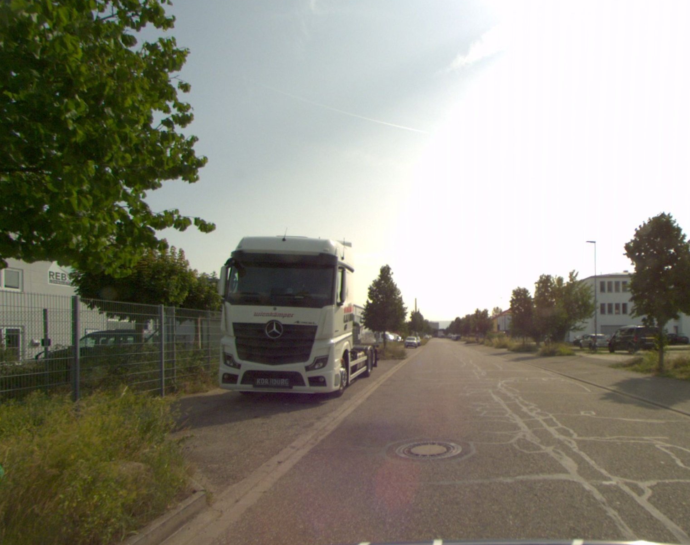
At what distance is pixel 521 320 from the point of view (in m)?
34.7

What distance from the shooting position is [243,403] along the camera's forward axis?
978 cm

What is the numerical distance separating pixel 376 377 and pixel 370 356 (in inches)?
51.8

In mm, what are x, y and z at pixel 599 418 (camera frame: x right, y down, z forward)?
(4952, 2803, 6936)

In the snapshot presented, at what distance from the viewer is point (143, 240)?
4.07 meters

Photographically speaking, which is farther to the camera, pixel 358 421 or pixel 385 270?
pixel 385 270

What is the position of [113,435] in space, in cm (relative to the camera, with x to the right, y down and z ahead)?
(-203, 151, 416)

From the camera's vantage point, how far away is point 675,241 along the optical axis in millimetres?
12248

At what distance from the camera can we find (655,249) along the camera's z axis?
1229 cm

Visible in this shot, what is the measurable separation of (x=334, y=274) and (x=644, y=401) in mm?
8019

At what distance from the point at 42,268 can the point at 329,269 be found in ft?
19.2

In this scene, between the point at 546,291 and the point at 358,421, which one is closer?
the point at 358,421

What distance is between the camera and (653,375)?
478 inches

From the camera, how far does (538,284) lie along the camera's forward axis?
27.7m

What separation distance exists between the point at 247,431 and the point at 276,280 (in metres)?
3.35

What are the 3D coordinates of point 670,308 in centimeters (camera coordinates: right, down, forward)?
(1106, 109, 1207)

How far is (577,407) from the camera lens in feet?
26.7

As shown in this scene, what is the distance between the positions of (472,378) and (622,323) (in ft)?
160

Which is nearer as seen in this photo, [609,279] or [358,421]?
[358,421]

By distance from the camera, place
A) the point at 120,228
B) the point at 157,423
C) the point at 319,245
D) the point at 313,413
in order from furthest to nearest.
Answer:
the point at 319,245
the point at 313,413
the point at 157,423
the point at 120,228

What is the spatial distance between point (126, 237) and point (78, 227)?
2.95 ft

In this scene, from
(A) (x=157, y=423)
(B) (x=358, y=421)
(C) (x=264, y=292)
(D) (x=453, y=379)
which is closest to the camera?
(A) (x=157, y=423)

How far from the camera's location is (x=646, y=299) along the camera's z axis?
1280 centimetres
